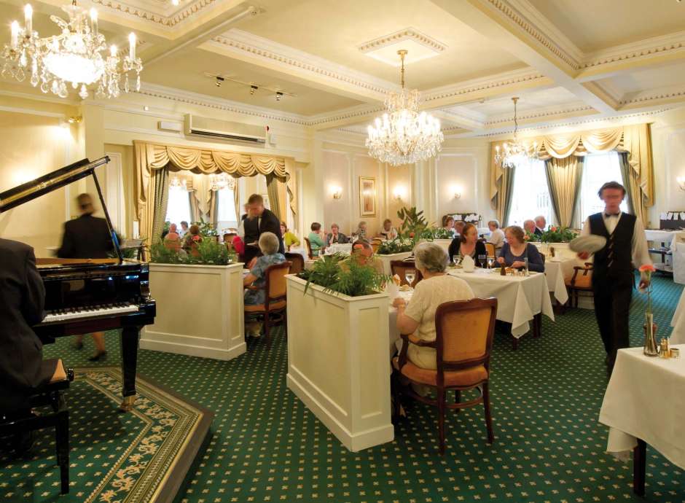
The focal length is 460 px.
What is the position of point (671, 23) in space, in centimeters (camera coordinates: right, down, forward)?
(419, -290, 580)

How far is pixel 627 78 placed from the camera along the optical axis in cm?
855

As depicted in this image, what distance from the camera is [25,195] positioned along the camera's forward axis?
309 cm

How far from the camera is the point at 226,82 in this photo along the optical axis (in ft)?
25.9

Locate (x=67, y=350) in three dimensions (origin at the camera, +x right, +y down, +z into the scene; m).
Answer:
(-3.22, 1.15, 5.33)

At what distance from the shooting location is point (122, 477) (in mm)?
2695

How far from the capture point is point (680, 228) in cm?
1008

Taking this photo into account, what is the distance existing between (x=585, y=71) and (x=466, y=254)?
3.61 metres

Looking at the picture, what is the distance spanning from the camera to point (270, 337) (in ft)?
18.7

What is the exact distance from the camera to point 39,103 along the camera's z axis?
7.38 metres

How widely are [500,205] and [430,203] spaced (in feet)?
6.79

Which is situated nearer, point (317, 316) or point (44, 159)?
point (317, 316)

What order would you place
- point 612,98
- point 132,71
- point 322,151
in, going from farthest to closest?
point 322,151 > point 612,98 > point 132,71

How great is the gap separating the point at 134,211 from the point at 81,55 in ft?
14.7

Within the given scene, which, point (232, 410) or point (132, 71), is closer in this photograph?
point (232, 410)

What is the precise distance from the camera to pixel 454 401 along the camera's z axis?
3.76 m

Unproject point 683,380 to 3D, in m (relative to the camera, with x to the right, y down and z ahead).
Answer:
(1.49, 0.56, 1.99)

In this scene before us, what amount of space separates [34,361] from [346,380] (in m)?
1.81

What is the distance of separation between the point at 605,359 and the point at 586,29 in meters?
4.25

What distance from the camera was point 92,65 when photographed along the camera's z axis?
4.27 m

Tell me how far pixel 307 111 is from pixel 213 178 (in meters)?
3.66

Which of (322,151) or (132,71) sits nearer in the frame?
(132,71)

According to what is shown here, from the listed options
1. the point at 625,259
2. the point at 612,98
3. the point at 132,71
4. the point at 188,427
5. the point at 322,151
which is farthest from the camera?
the point at 322,151
